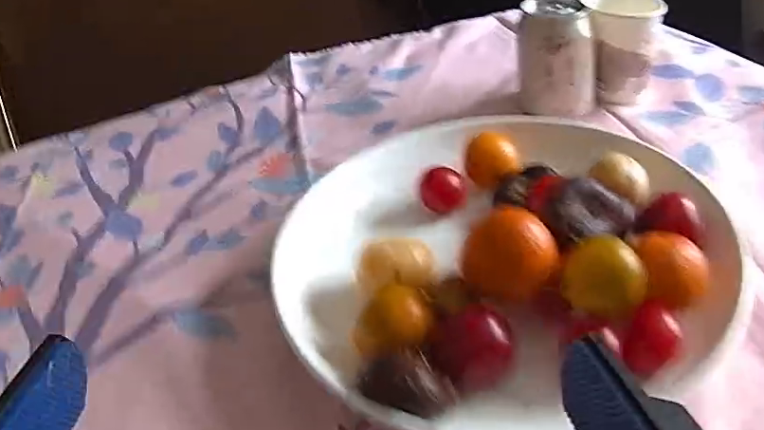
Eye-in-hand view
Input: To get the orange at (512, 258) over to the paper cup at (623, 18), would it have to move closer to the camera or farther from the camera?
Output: farther
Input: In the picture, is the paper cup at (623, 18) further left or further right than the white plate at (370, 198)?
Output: right
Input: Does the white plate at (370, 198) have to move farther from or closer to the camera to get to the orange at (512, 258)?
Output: closer
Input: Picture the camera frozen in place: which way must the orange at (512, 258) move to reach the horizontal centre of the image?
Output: left
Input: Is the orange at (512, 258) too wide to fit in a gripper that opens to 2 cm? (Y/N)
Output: Y.
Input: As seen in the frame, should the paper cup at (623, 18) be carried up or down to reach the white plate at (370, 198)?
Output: down
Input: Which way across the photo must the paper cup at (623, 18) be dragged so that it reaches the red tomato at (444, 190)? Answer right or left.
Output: left
